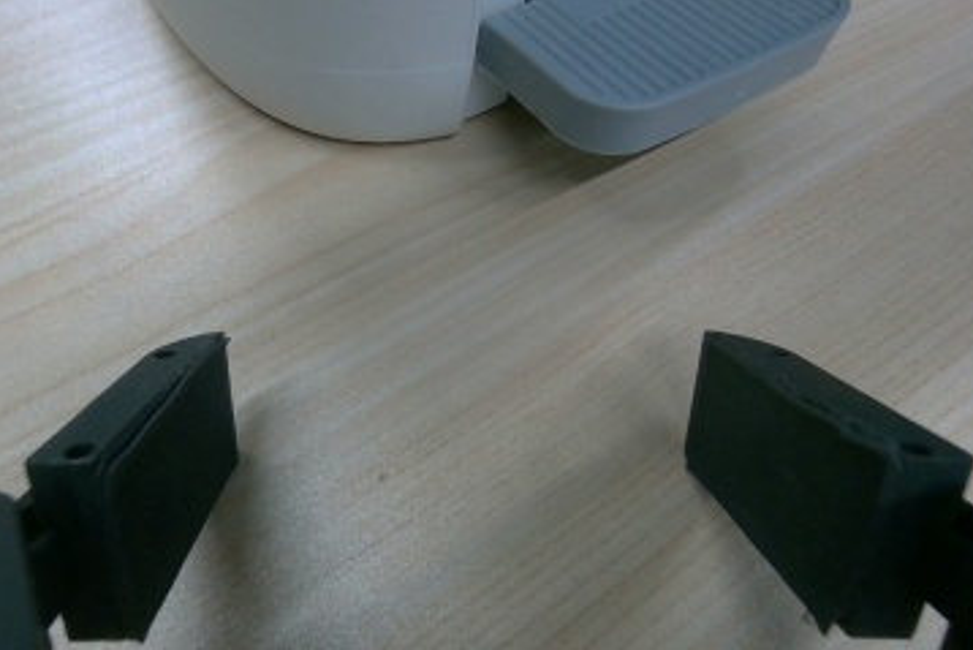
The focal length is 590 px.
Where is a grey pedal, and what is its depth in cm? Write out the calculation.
Pixel: (659, 58)
Opposite edges: (493, 76), (797, 76)
Size in the image = 797 − 493 = 304 px
Real size ≈ 6.2 cm
Depth = focal length × real size ÷ size in the image = 590 × 6.2 ÷ 304 = 12.0 cm
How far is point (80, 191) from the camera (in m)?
0.135
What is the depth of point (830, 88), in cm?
15.9
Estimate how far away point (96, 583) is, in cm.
6.1
